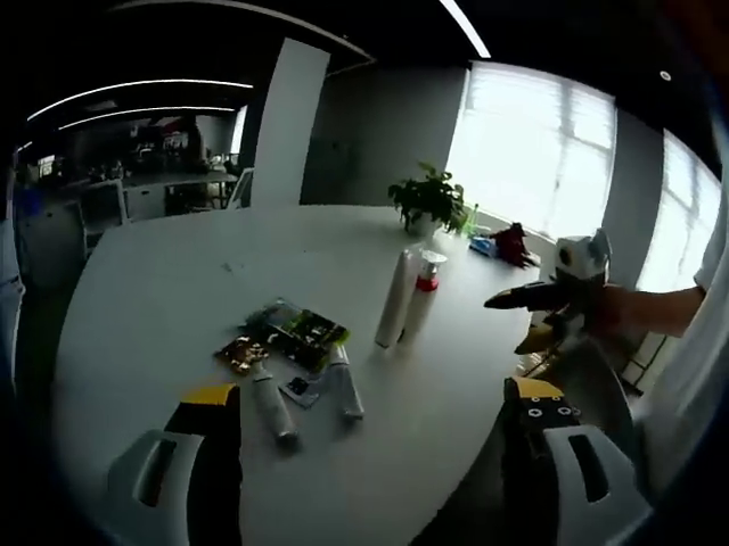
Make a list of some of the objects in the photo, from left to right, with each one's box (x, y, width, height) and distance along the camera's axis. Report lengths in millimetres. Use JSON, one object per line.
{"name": "gold foil packet", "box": [215, 336, 54, 39], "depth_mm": 302}
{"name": "grey chair", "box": [226, 167, 28, 42], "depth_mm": 1628}
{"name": "white cylindrical bottle", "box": [252, 362, 45, 79], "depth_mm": 230}
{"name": "white cylindrical bottle", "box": [328, 345, 36, 75], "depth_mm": 247}
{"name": "white cylindrical bottle", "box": [375, 247, 45, 101], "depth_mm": 299}
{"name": "green potted plant", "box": [388, 162, 79, 73], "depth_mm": 1035}
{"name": "green bottle", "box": [464, 204, 14, 34], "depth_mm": 1568}
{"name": "red cloth", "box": [491, 223, 44, 45], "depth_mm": 1115}

